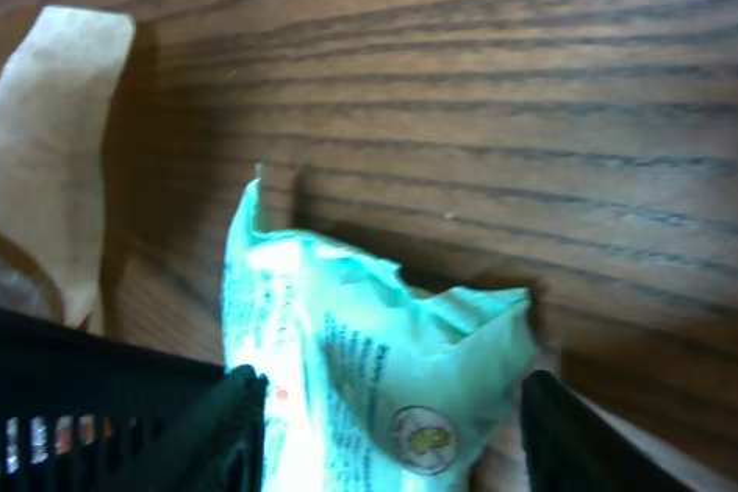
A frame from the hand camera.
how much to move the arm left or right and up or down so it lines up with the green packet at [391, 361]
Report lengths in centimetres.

left: 0.3; up: 0.8

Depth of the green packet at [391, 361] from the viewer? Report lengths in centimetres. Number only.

9.1

